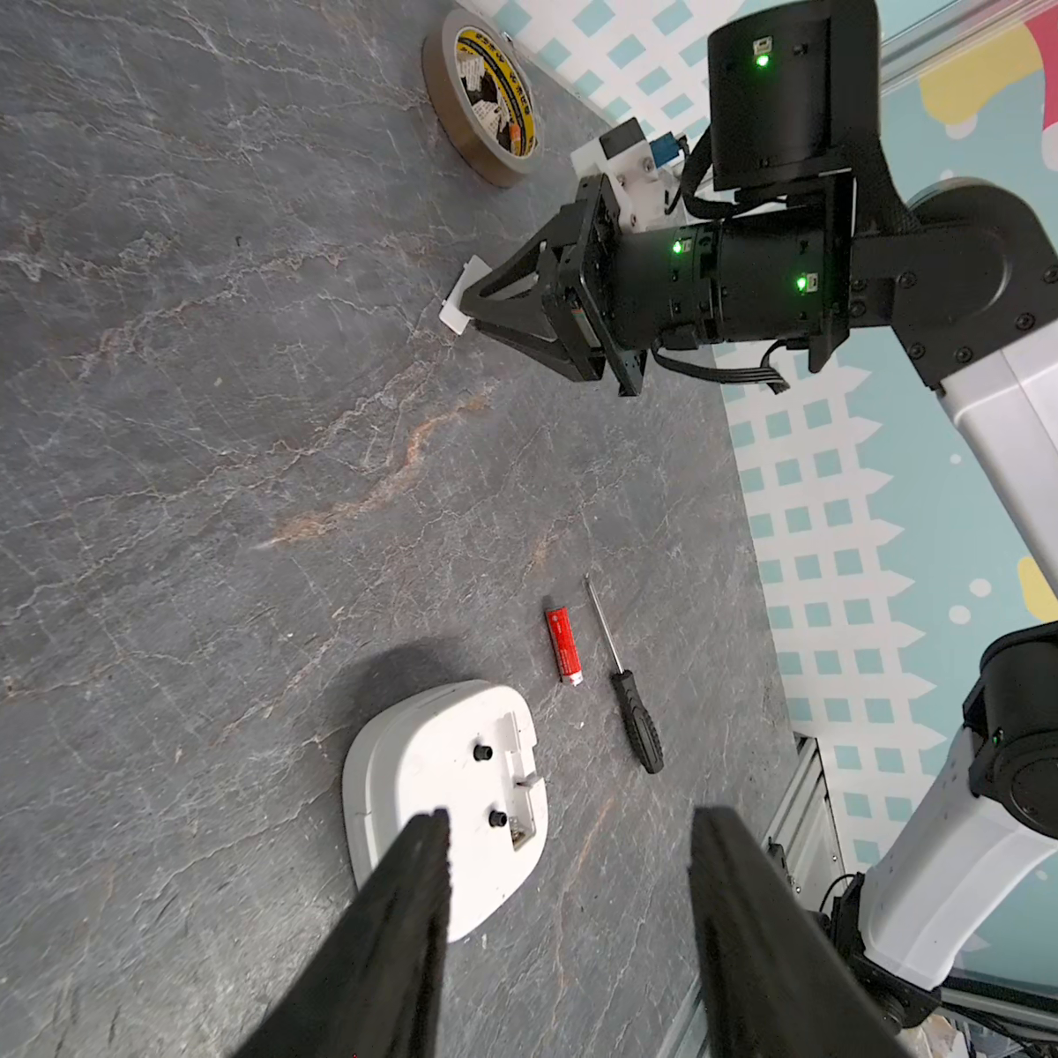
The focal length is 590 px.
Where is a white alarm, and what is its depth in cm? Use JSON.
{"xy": [434, 789], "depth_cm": 24.8}
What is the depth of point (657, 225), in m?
0.33
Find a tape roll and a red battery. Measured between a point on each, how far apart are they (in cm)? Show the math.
Tape roll: at (483, 90), depth ≈ 41.3 cm
Red battery: at (565, 647), depth ≈ 38.1 cm
Offset in the image plane ≈ 36.2 cm
Depth offset = 41.3 − 38.1 = 3.2 cm
Straight-line distance = √(offset in the image plane² + depth offset²) = √(36.2² + 3.2²) = 36.3 cm
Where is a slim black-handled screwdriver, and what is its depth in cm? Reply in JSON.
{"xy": [629, 704], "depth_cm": 43.0}
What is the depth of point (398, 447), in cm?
31.3
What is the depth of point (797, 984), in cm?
6.1
